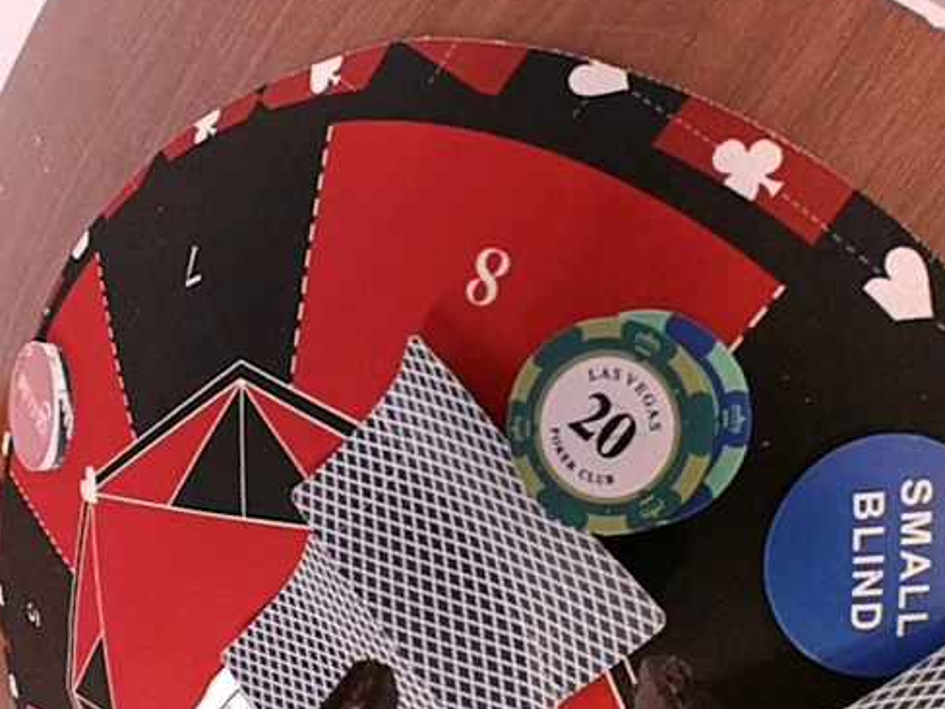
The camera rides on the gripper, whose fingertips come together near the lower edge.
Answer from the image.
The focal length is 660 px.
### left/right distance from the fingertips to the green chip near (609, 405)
Right: 1.7 cm.

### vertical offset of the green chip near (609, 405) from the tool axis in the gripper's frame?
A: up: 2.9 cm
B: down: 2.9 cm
A

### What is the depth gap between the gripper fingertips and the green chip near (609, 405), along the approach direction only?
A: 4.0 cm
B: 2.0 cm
A

